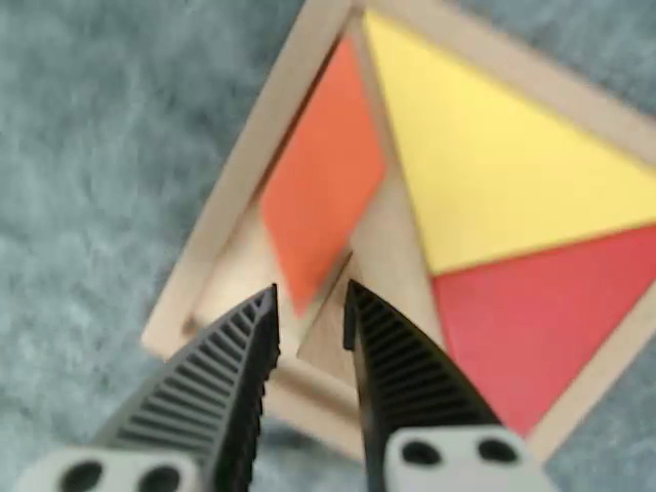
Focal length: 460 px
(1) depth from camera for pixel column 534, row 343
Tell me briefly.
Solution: 5 inches from the camera.
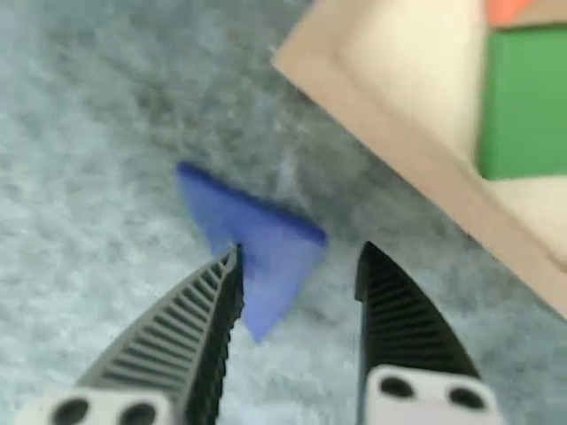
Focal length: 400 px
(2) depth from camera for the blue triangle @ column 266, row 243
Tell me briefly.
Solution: 5 inches from the camera.
